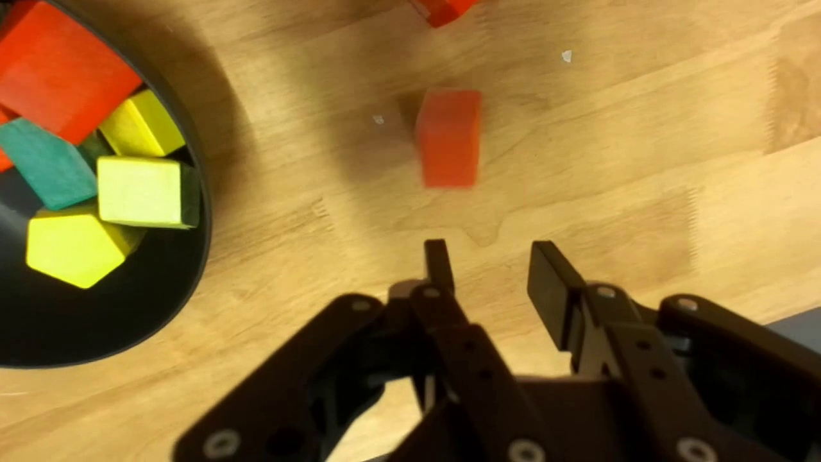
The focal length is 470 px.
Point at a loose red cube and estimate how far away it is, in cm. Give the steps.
Location: (450, 138)
Endpoints: (416, 138), (480, 139)
Size in the image = sqrt((480 - 416)^2 + (139 - 138)^2) = 64 px
Real size ≈ 2.9 cm
Distance = focal length * real size / size in the image = 470 * 2.9 / 64 = 21.3 cm
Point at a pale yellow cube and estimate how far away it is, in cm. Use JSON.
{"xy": [138, 191], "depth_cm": 20.6}
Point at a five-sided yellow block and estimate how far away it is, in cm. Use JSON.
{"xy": [75, 249], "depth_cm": 21.3}
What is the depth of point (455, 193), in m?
0.278
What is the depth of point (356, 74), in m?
0.240
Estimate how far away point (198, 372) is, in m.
0.314
